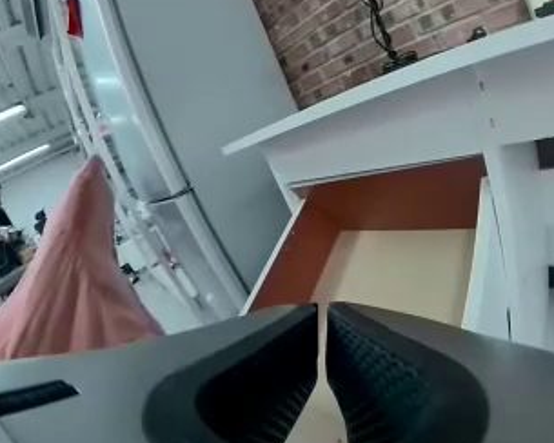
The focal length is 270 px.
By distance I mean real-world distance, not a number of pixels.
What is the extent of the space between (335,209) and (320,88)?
26.14 inches

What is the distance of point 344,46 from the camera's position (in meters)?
0.727

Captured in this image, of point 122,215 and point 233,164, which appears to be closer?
point 233,164

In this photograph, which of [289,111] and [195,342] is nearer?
[195,342]

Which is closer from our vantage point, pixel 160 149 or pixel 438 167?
pixel 438 167

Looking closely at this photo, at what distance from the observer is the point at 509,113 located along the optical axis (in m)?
0.152

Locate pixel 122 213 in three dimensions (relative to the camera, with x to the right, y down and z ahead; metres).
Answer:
(-1.064, -0.028, 1.837)

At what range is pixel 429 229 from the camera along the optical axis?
33.5cm

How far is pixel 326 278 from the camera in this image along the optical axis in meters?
0.437

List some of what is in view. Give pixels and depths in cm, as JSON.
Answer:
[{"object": "open drawer", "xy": [385, 262], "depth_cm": 37.3}]

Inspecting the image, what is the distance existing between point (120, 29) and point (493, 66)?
2.679 feet

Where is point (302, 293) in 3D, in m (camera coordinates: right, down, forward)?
(0.038, 0.112, 0.429)

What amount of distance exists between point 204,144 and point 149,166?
6.29 inches

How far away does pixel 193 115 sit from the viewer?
712 millimetres

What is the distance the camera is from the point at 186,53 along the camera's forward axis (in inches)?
26.95

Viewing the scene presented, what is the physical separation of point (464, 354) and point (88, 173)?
75.7cm

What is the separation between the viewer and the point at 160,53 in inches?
25.35

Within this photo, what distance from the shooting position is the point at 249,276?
2.701 ft
